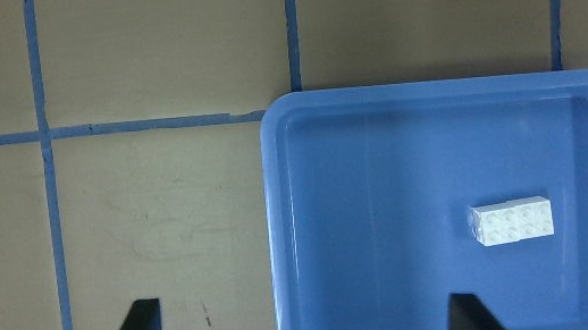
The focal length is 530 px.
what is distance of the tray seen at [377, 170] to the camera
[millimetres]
492 millimetres
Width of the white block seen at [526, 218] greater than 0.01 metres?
Yes
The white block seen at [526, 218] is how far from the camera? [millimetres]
474 millimetres
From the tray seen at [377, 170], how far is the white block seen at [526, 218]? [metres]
0.138 metres
